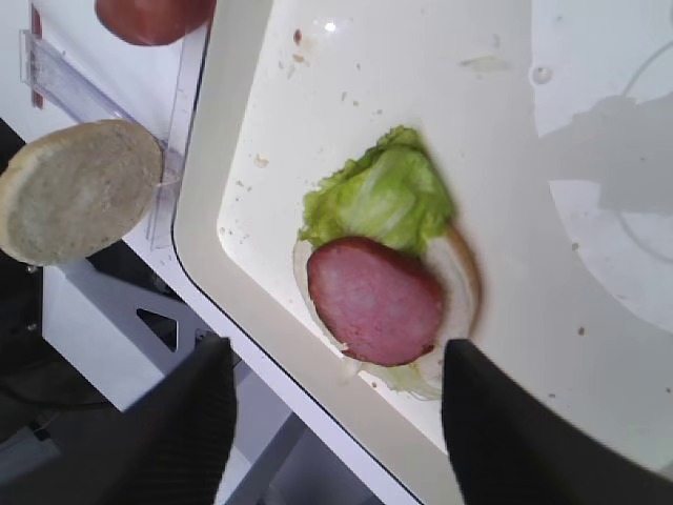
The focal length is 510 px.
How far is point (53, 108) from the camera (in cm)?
36.5
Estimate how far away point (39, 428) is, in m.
2.762
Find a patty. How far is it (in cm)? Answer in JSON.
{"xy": [380, 302], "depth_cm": 20.5}
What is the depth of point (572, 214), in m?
0.179
